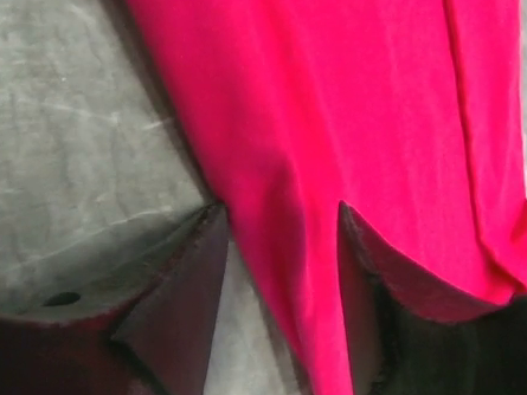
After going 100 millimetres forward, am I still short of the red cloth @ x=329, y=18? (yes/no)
no
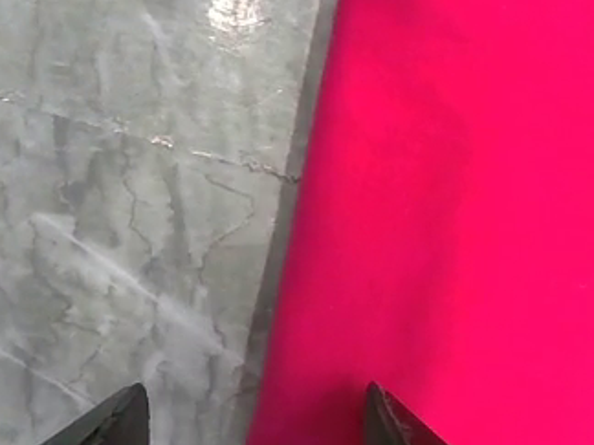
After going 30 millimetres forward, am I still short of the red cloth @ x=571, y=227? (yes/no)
yes
